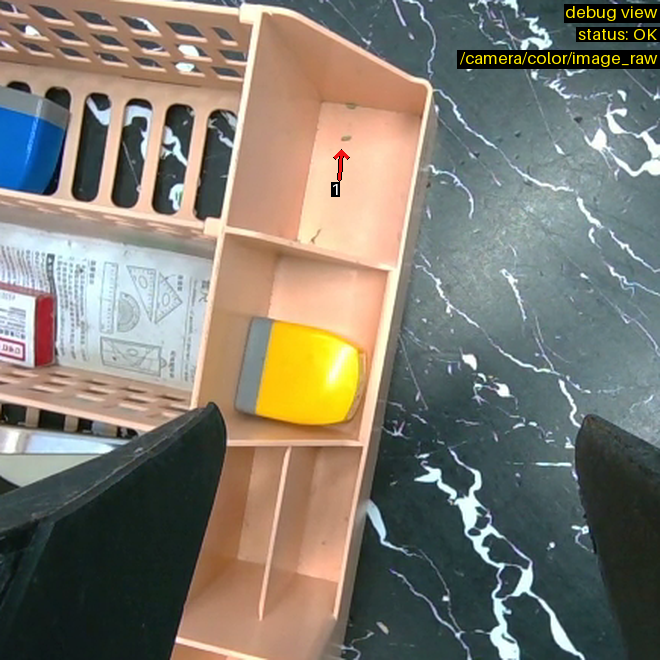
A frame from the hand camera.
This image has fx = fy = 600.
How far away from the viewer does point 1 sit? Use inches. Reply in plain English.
The distance between the camera and point 1 comes out to 12 inches.
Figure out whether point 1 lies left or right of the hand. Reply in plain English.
In the photo, point 1 is found to the left of the gripper.
